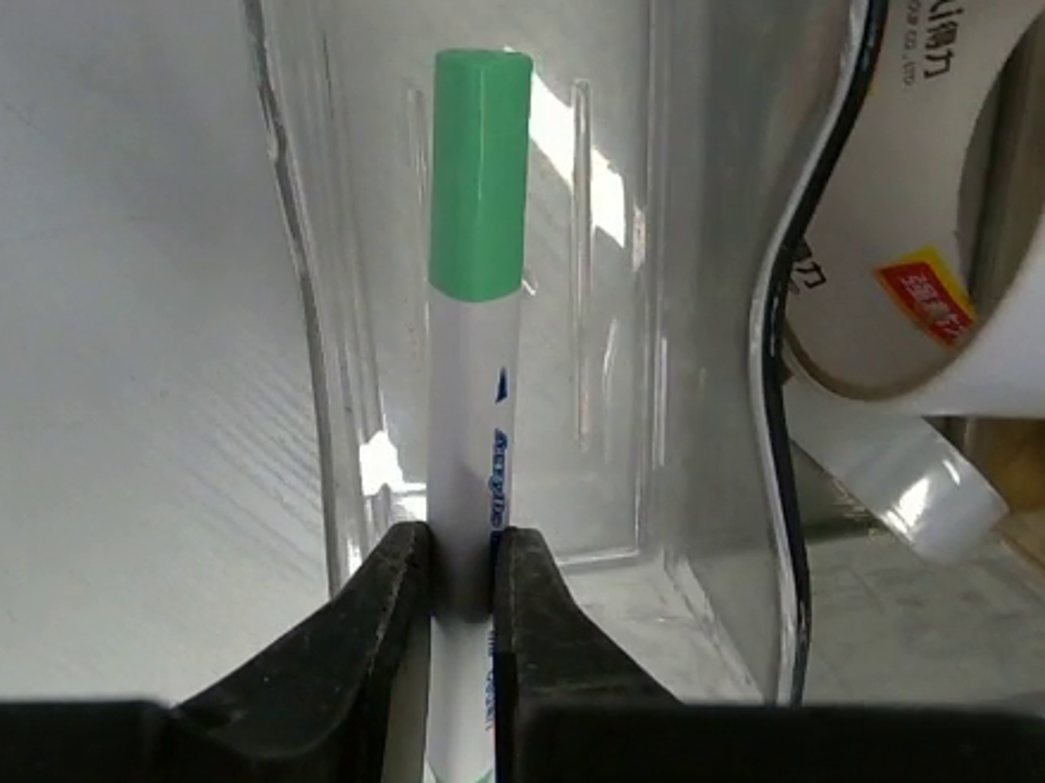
Please report the distance between the lens and the green cap at (482, 174). A rough figure will do.
Roughly 12 cm.

Is the green cap at (482, 174) small enough across to fit a 3 cm opening? Write 1 for yes and 0 for no.
1

Longest side of the green cap at (482, 174) — how long? A rough figure will do.
Roughly 3 cm.

